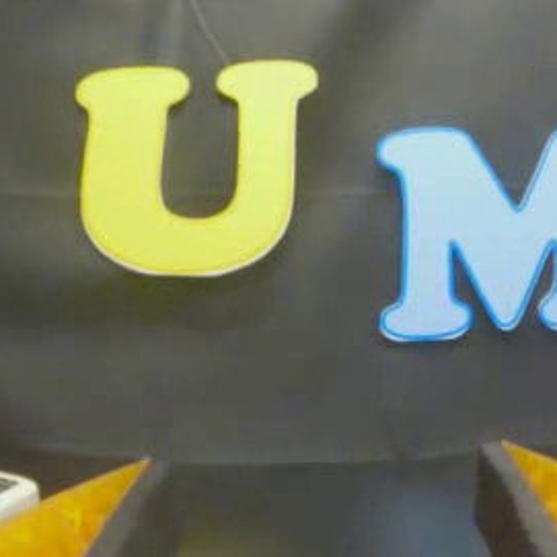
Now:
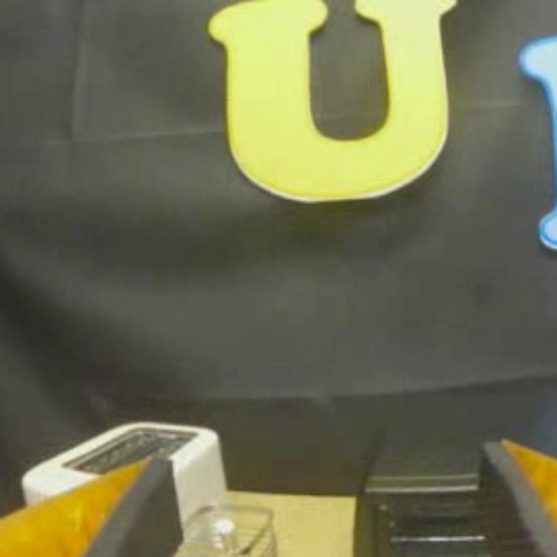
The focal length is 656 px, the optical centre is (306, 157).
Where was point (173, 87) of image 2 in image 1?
[36, 147]
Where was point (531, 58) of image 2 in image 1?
[389, 148]
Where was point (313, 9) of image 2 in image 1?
[176, 82]
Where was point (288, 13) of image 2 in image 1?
[152, 85]
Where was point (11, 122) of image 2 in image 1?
out of view
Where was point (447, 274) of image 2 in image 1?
[276, 356]
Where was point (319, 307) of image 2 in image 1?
[150, 377]
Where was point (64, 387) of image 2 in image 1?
out of view
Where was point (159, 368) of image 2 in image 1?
out of view
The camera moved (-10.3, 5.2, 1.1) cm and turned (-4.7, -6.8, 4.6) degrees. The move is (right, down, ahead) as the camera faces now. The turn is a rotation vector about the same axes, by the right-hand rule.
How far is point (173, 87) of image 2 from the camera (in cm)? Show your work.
In image 1: (36, 147)
Lens distortion: too large to triangulate
Depth ≈ 97.0 cm
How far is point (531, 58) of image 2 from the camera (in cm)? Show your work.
In image 1: (389, 148)
Lens distortion: too large to triangulate
Depth ≈ 88.0 cm
